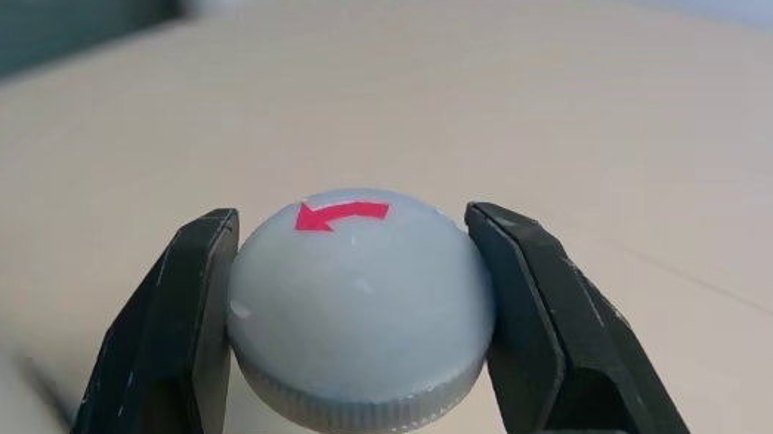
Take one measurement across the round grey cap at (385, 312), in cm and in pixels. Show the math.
Actual span ~ 4.9 cm
Endpoints: (228, 312), (494, 312)
Apparent span = 494 - 228 = 266 px
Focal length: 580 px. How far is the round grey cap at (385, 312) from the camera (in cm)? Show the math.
Depth = focal length * actual span / apparent span = 580 * 4.9 / 266 = 10.7 cm
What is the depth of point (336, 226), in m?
0.118
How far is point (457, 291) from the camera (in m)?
0.107
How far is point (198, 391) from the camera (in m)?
0.084
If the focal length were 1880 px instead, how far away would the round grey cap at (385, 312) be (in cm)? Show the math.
Depth = focal length * actual span / apparent span = 1880 * 4.9 / 266 = 34.6 cm
